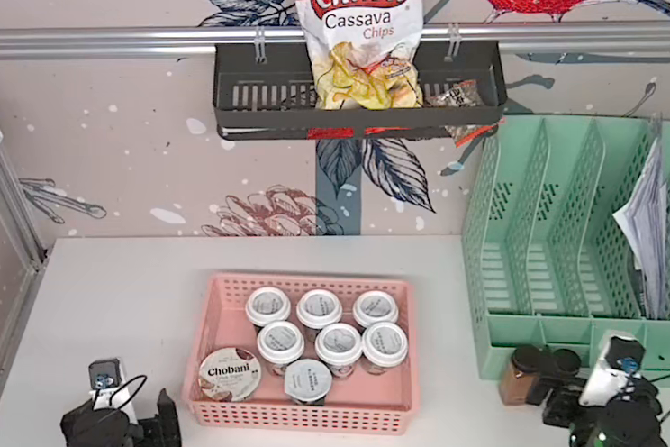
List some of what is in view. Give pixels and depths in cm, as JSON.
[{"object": "Chobani yogurt cup", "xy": [230, 374], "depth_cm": 99.3}, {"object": "pink plastic basket", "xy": [278, 351], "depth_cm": 99.7}]
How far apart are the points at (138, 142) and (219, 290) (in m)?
0.291
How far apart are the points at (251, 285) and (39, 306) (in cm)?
40.1
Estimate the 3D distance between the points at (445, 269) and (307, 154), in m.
0.326
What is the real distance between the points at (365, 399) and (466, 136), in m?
0.420
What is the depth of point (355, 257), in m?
1.251
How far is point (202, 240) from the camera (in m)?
1.259
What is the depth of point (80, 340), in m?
1.107
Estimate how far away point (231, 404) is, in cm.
95.1
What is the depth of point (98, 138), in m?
1.125
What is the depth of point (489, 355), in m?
1.001
